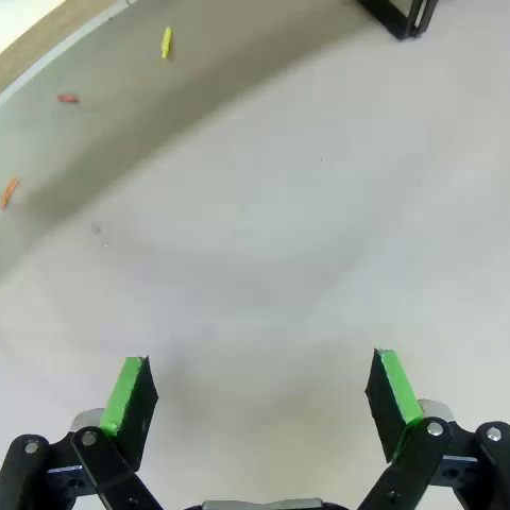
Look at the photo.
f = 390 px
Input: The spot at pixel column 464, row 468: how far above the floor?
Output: 14.4cm.
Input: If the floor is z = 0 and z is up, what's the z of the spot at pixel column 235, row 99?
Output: 0.0cm.
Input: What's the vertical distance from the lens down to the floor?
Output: 23.7cm.
